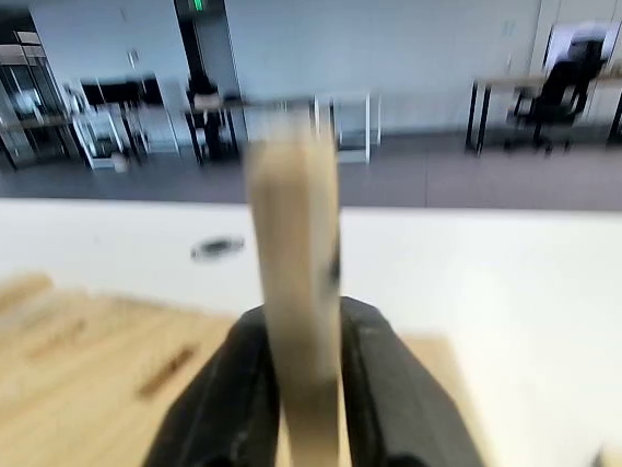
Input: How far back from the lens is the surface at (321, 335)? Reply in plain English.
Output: The scene depth at the surface at (321, 335) is 6.4 cm.
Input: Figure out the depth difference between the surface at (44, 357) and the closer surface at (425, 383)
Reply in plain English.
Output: In this image, the surface at (44, 357) is behind the surface at (425, 383) by roughly 13.3 cm.
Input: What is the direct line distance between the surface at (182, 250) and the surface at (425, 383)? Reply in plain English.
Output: In the real scene, the surface at (182, 250) and the surface at (425, 383) are separated by 34.3 cm, point to point.
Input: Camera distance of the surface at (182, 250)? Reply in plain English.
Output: Relative to the camera, the surface at (182, 250) sits at a depth of 36.2 cm.
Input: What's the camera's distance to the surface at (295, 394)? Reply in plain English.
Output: The distance between the camera and the surface at (295, 394) comes out to 6.8 cm.
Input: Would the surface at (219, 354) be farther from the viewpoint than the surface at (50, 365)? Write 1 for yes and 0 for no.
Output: 0
